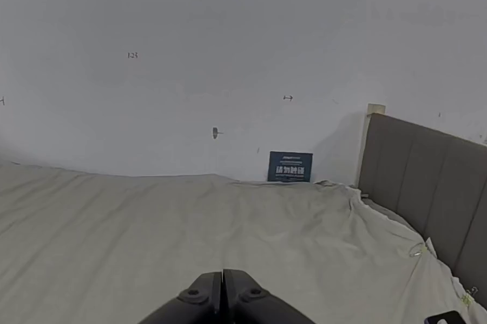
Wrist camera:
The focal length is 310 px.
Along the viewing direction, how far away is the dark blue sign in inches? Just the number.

47.8

